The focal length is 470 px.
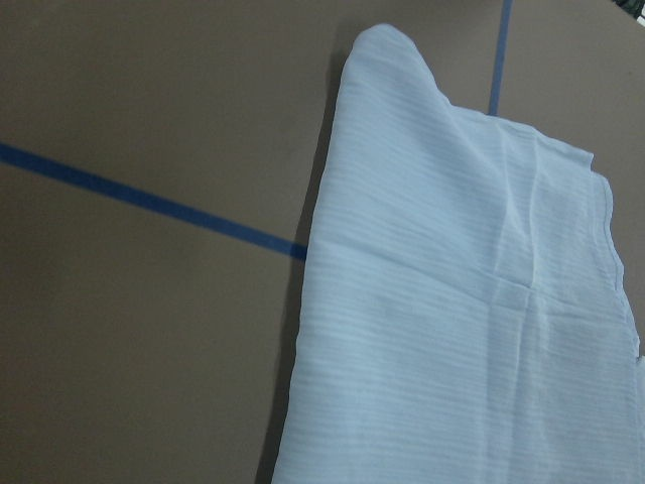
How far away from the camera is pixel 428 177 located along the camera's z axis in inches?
14.48

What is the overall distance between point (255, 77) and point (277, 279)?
0.138 metres

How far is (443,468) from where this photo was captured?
0.325 meters

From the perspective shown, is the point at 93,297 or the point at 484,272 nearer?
the point at 93,297

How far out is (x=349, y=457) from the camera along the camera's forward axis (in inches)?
11.72

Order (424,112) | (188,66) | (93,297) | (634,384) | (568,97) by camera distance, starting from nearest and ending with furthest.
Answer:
(93,297)
(188,66)
(424,112)
(634,384)
(568,97)

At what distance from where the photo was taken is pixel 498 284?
375 mm

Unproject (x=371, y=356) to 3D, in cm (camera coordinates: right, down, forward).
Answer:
(3.3, 7.5, 31.7)

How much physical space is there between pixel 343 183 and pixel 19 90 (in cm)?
19.9

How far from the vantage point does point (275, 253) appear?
30.1cm

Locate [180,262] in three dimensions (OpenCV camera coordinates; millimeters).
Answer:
(-83, 10, 275)

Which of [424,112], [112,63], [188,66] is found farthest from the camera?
[424,112]

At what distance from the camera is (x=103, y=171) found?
0.876 ft

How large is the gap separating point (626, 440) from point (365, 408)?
0.267 metres

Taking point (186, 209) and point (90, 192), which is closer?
point (90, 192)

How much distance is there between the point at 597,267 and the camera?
16.90 inches

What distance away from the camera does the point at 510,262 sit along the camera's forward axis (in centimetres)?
38.4

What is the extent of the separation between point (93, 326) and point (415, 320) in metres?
0.209

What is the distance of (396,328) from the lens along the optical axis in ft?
1.079

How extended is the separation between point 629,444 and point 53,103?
0.514 m

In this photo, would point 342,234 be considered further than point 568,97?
No

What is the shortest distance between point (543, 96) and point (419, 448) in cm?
33.7

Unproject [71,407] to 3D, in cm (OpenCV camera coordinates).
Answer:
(-13.0, 8.4, 24.1)
